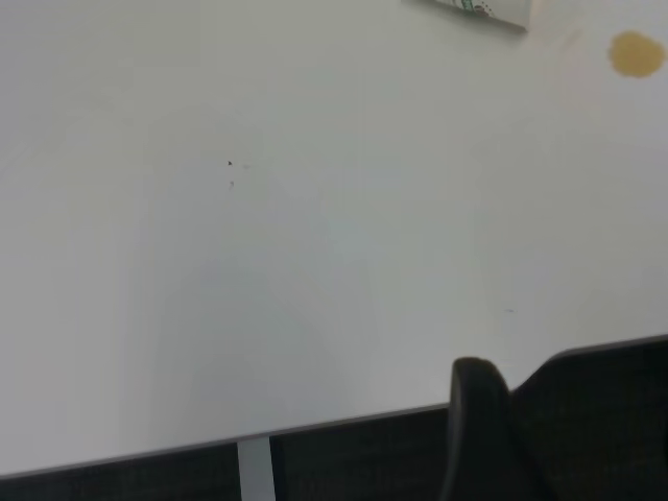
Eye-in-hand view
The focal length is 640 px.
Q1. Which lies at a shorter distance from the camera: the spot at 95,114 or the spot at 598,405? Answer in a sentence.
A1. Looking at the spot at 95,114 and the spot at 598,405, the camera sits closer to the spot at 95,114.

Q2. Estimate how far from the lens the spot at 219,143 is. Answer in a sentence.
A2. The distance from the camera to the spot at 219,143 is 579 millimetres.

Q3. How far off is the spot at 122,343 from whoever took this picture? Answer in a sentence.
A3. The range from the camera to the spot at 122,343 is 503 millimetres.

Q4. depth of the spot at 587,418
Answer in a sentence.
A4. In camera coordinates, the spot at 587,418 has a depth of 1352 millimetres.

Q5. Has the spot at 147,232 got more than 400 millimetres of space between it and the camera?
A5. Yes.

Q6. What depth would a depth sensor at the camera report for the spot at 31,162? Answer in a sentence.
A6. The distance between the lens and the spot at 31,162 is 576 millimetres.

